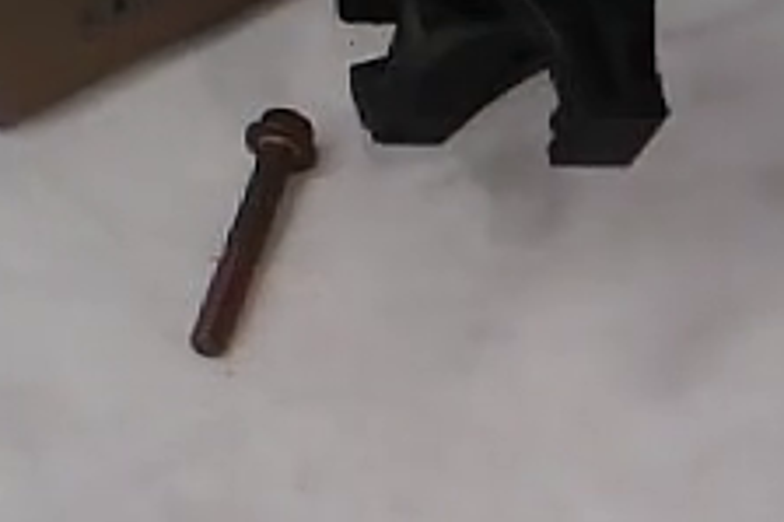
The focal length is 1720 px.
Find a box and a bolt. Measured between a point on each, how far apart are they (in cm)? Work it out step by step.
Box: at (99, 12), depth ≈ 45.3 cm
Bolt: at (250, 236), depth ≈ 43.9 cm
Offset across the image ≈ 7.3 cm
Depth offset = 45.3 − 43.9 = 1.4 cm
Distance = √(offset across the image² + depth offset²) = √(7.3² + 1.4²) = 7.4 cm
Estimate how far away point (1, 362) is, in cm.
43.2
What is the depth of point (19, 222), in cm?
45.2
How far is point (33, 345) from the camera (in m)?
0.434
